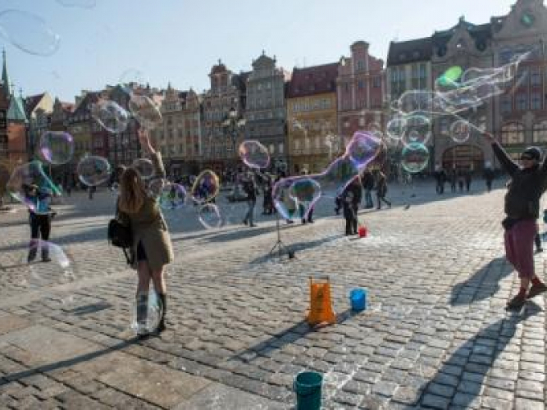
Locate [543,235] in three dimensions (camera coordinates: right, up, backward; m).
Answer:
(6.17, -0.70, -10.78)

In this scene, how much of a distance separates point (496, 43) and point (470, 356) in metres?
54.4

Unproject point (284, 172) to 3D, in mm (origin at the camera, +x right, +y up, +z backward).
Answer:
(361, 1099, -15970)

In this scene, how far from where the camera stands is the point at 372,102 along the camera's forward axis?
56437 millimetres

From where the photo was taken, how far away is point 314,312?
16.9 ft

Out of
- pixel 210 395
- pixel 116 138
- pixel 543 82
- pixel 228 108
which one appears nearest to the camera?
pixel 210 395

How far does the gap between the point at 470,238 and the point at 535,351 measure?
23.0ft

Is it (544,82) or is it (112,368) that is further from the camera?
(544,82)

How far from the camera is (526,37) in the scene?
48.9m

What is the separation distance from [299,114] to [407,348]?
59112 millimetres

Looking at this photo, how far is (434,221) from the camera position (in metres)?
14.4

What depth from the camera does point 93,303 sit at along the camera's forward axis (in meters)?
6.42

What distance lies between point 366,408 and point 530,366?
5.13ft

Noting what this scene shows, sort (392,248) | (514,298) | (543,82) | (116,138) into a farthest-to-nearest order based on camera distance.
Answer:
(116,138) → (543,82) → (392,248) → (514,298)

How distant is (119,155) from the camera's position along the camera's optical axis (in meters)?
77.2

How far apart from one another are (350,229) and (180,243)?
435 centimetres

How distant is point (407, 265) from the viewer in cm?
815

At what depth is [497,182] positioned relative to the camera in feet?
129

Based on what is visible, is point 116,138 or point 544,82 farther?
point 116,138

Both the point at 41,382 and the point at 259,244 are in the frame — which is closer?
the point at 41,382

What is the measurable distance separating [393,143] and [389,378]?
2326 centimetres

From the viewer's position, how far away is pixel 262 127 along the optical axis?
6475 cm

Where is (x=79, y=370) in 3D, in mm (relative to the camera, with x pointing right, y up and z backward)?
(-1736, -1476, -4203)
